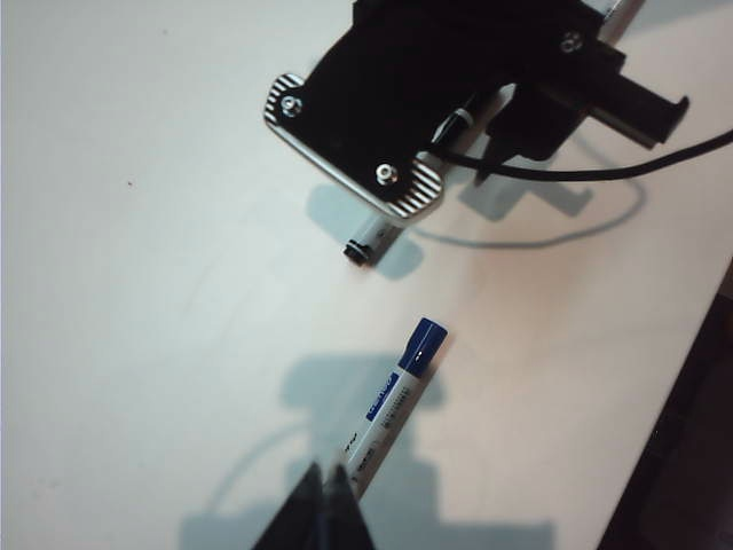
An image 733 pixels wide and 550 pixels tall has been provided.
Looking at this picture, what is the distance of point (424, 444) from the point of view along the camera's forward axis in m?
0.286

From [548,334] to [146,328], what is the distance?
0.243 metres

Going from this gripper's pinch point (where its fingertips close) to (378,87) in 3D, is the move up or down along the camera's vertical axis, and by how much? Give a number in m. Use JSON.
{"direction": "up", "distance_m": 0.104}

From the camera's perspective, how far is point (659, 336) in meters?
0.283

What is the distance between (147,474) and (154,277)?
0.119 meters

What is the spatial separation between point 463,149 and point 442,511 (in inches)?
8.27

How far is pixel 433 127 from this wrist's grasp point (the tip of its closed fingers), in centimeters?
12.8

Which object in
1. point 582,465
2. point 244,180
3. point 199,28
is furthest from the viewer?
point 199,28

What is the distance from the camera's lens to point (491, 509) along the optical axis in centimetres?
27.4

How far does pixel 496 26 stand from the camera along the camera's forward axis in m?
0.187

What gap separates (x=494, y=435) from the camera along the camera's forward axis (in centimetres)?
28.2

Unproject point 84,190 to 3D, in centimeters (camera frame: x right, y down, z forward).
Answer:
(-20.0, -5.9, 35.8)

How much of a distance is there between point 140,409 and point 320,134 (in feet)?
0.731

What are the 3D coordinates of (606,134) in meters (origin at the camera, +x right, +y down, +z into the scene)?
(0.139, -0.086, 0.315)

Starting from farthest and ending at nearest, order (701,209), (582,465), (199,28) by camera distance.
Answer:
(199,28) → (701,209) → (582,465)

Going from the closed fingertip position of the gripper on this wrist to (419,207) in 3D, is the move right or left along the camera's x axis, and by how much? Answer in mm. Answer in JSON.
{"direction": "right", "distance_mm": 24}

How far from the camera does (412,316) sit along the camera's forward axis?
0.999 feet

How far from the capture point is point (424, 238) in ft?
1.036

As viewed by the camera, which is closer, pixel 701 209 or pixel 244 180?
pixel 701 209

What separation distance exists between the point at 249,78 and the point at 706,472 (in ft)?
2.105

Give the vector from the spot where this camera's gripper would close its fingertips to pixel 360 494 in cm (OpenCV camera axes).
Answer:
(0.0, 8.0, 18.8)

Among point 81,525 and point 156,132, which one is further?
point 156,132

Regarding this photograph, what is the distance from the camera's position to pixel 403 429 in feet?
0.951

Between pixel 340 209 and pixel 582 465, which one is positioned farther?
pixel 340 209

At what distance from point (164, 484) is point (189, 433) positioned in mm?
31

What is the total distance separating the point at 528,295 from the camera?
0.298 metres

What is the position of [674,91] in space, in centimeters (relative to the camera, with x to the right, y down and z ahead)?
(18.0, -11.2, 31.6)
